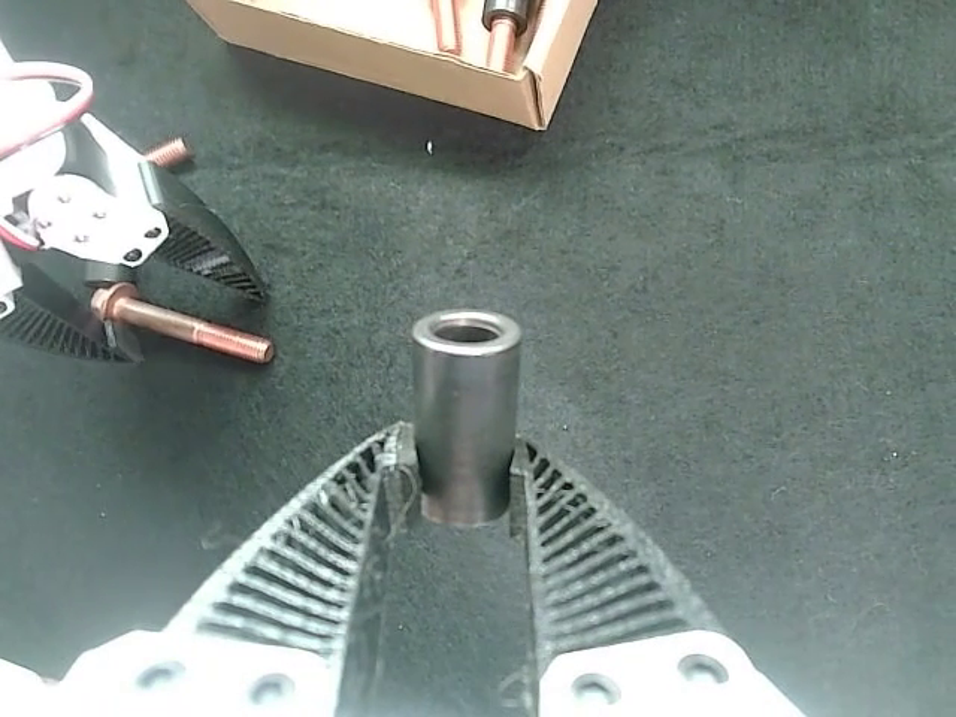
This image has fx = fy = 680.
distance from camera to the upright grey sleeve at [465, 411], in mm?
~117 mm.
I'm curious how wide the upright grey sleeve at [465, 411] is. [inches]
~0.7 in.
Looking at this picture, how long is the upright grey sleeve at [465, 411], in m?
~0.040 m.
